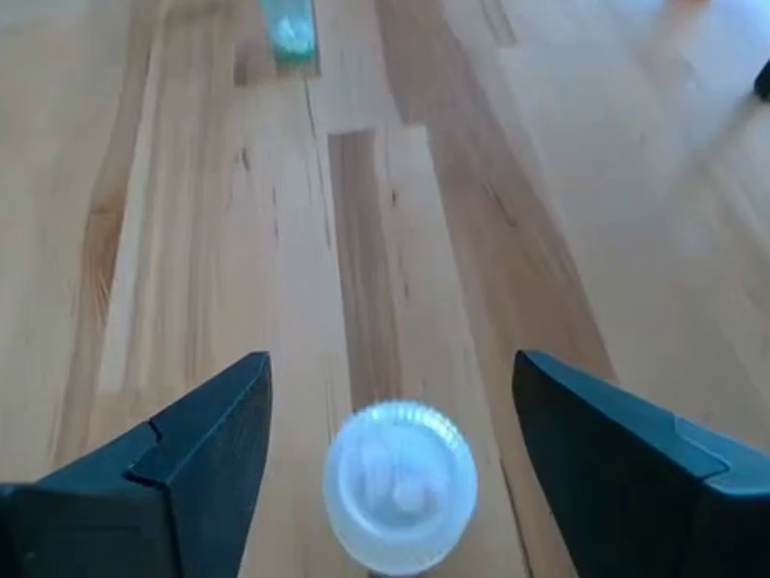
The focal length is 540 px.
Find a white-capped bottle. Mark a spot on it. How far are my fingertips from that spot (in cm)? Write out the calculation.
Where the fingertips would meet: pixel (401, 372), depth ≈ 10.9 cm
White-capped bottle: pixel (401, 486), depth ≈ 10.6 cm
Ahead = object depth − fingertip depth = 10.6 − 10.9 = -0.3 cm
Right of the fingertips ≈ 0.0 cm
Down from the fingertips ≈ 2.2 cm
Straight-line distance = √(ahead² + right² + down²) = √((-0.3)² + 0.0² + 2.2²) = 2.2 cm
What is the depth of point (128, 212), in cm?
22.4
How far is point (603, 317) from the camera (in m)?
0.189
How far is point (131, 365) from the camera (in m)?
0.188
